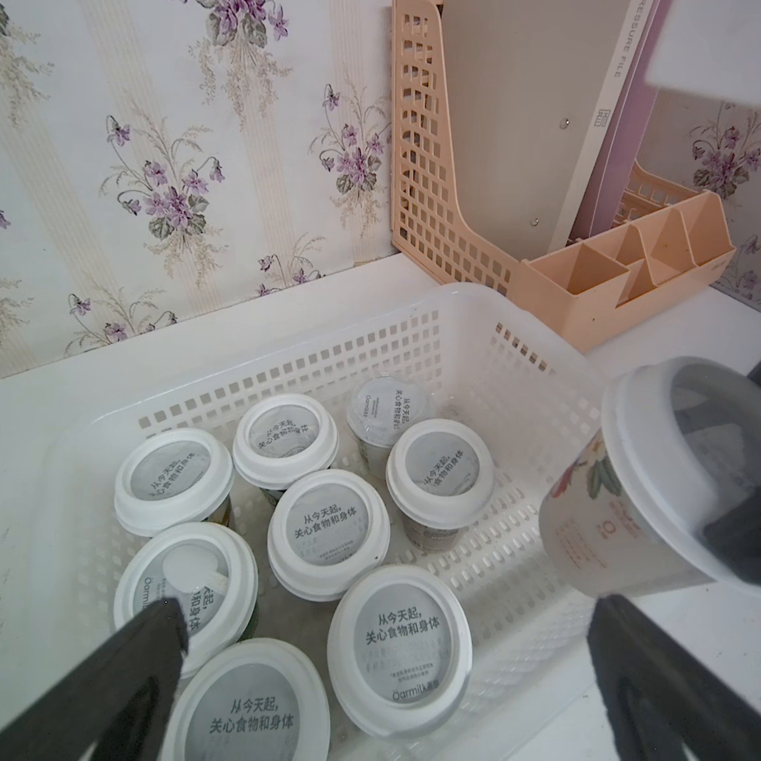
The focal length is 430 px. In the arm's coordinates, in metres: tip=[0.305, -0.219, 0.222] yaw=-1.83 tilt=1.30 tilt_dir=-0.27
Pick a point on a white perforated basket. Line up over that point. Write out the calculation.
White perforated basket: at (315, 355)
Going straight down, the gripper lands at: (388, 736)
Gap right in the image ≈ -0.058 m
Gap up in the image ≈ 0.225 m
Image right, in the arm's axes = (cos(yaw), sin(yaw)) = (cos(-1.83), sin(-1.83)) = (-0.256, -0.967)
Image up, in the arm's axes = (-sin(yaw), cos(yaw)) = (0.967, -0.256)
Move = gap right * image right + gap up * image up = -0.058 * (-0.256, -0.967) + 0.225 * (0.967, -0.256) = (0.232, -0.002) m
Goal = tip + move = (0.305, -0.219) + (0.232, -0.002) = (0.537, -0.221) m
Length of the move = sqrt(0.232^2 + (-0.002)^2) = 0.232 m
Lined up to begin with (within 0.02 m)? 0.232 >= 0.02, so no
